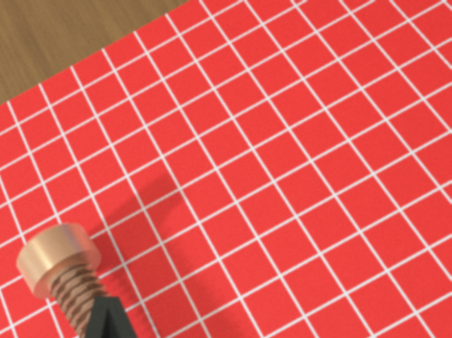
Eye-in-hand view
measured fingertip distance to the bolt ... 8 centimetres
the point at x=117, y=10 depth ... 22 centimetres
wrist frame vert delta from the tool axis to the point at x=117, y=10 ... up: 4 centimetres
